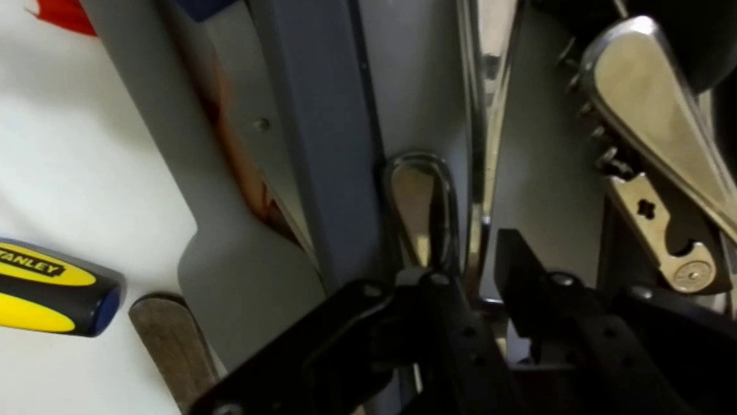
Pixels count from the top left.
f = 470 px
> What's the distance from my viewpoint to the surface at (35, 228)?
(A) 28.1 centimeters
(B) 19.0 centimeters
B
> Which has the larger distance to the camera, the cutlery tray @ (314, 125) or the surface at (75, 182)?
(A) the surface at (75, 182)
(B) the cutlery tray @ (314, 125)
A
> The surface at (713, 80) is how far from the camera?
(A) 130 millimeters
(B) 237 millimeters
A
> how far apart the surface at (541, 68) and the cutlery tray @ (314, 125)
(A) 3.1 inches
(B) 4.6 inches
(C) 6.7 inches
A
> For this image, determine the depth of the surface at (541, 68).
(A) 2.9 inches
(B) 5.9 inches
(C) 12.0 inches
B
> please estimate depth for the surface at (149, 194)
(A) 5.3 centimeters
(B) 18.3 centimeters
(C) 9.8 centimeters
B
